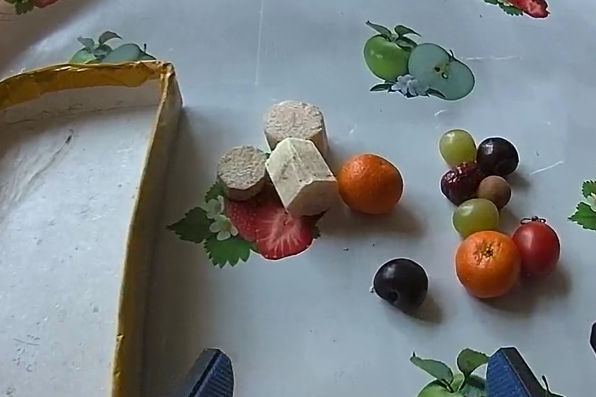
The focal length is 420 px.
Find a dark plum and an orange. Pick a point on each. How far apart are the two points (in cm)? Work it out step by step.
Dark plum: pixel (400, 284), depth ≈ 20.6 cm
Orange: pixel (487, 262), depth ≈ 20.7 cm
Difference in the image plane ≈ 4.6 cm
Depth difference = 20.7 - 20.6 = 0.1 cm
Total distance = √(difference in the image plane² + depth difference²) = √(4.6² + 0.1²) = 4.6 cm
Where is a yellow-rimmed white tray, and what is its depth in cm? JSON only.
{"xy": [134, 233], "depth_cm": 17.9}
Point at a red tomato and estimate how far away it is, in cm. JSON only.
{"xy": [536, 247], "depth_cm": 21.7}
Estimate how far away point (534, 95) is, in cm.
31.5
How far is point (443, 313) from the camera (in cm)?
21.8
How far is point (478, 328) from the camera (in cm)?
21.4
